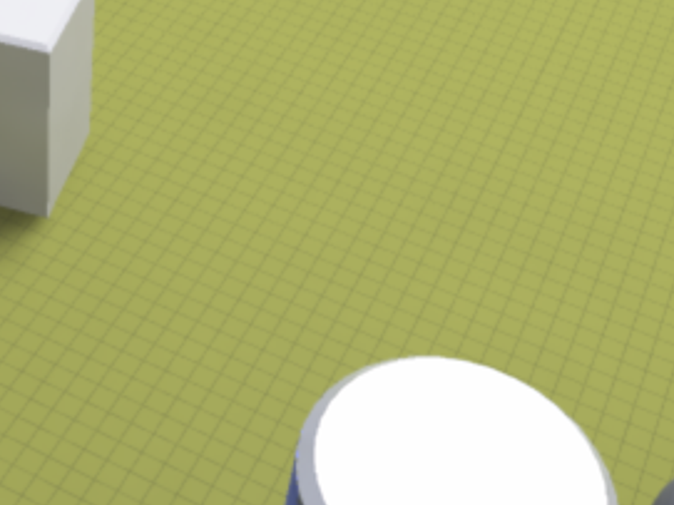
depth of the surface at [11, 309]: 495 millimetres.
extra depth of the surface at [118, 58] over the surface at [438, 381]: 238 millimetres.
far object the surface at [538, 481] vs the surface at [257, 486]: The surface at [257, 486].
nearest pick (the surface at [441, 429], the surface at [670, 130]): The surface at [441, 429].
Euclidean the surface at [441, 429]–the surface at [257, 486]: 127 millimetres.
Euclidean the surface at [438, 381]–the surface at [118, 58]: 289 millimetres.
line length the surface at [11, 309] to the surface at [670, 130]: 288 millimetres.
